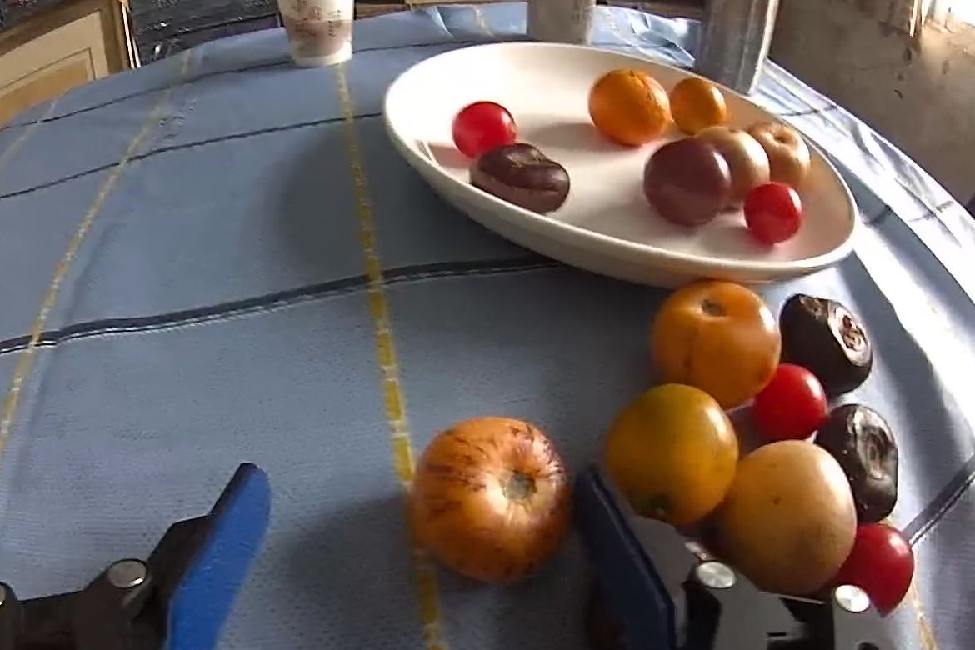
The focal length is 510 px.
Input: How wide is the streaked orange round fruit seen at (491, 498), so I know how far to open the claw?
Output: Just about 3.7 cm.
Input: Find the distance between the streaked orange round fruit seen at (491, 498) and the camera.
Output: It's about 10.8 cm away.
